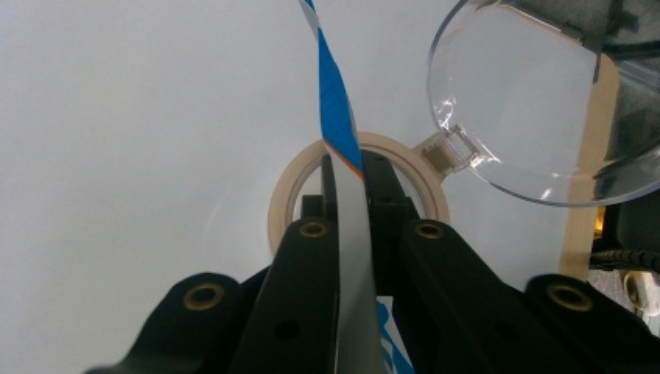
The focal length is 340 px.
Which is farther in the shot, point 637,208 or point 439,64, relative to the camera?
point 637,208

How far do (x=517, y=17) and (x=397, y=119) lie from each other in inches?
6.22

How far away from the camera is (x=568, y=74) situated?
299 millimetres

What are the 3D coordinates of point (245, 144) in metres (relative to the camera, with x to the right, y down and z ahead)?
(-0.059, -0.030, 0.235)

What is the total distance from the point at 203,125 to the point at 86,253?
0.107m

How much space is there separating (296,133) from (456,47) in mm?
145

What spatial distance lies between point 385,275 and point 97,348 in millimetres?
200

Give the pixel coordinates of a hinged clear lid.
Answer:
(528,100)

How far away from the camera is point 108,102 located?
0.733 feet

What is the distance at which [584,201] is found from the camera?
4.39 inches

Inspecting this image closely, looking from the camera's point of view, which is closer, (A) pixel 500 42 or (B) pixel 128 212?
(B) pixel 128 212

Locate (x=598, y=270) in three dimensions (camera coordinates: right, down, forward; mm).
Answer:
(218, 67, 272)

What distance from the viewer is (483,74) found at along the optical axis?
282mm

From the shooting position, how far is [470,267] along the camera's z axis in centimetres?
6.7

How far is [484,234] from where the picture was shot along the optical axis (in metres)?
0.256

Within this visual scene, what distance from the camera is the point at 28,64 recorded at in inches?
8.62

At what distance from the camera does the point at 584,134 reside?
29.3 cm

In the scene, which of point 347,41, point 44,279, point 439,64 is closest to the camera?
point 439,64
